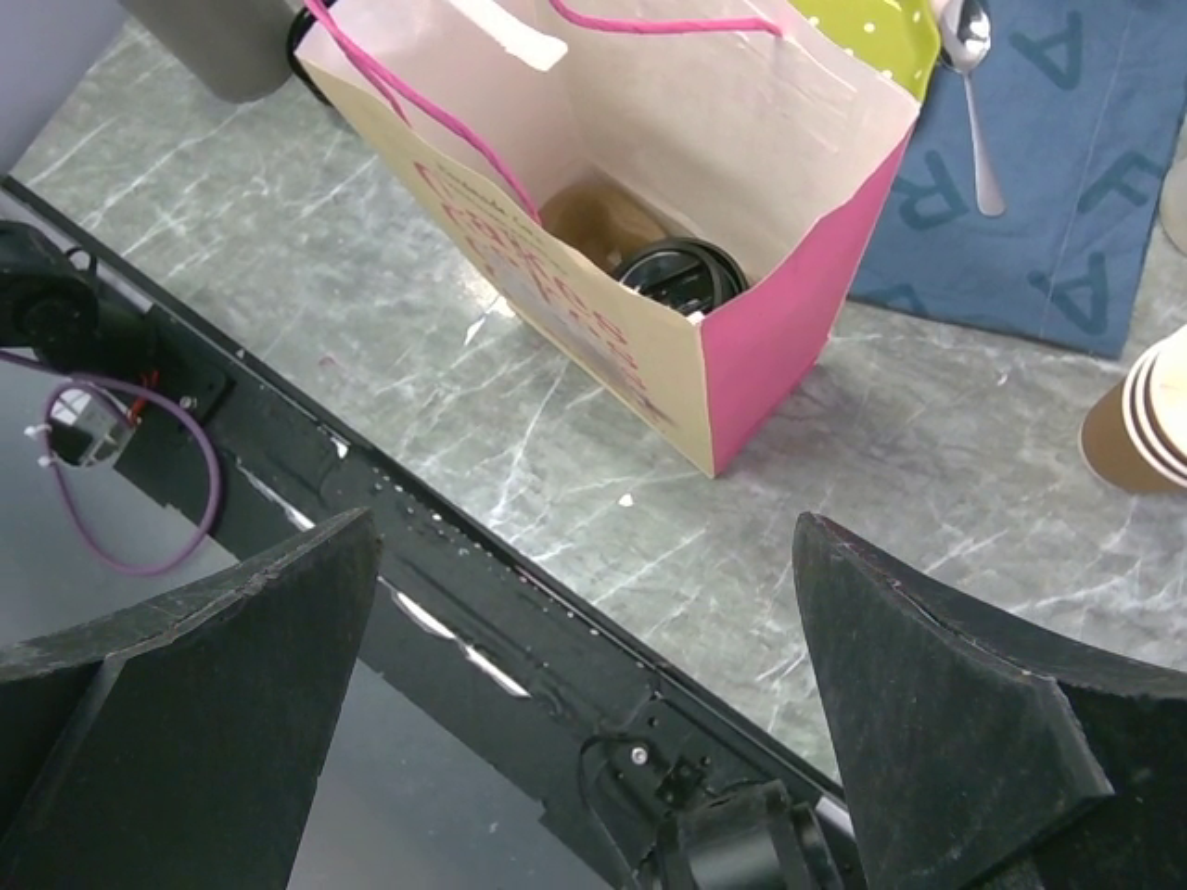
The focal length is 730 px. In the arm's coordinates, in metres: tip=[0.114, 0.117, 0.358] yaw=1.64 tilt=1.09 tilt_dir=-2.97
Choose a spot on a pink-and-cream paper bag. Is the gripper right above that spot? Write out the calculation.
Pink-and-cream paper bag: at (752, 130)
Going straight down, the gripper lands at: (710, 574)
Offset right in the image ~ 0.040 m
Offset up in the image ~ 0.200 m
Image right, in the arm's axes = (cos(yaw), sin(yaw)) = (cos(1.64), sin(1.64)) = (-0.069, 0.998)
Image up, in the arm's axes = (-sin(yaw), cos(yaw)) = (-0.998, -0.069)
Move = offset right * image right + offset up * image up = 0.040 * (-0.069, 0.998) + 0.200 * (-0.998, -0.069) = (-0.202, 0.026) m
Target = tip + move = (0.114, 0.117) + (-0.202, 0.026) = (-0.088, 0.143) m
Length of the move = sqrt((-0.202)**2 + 0.026**2) = 0.204 m
Lined up (within 0.02 m)? 0.204 >= 0.02, so no
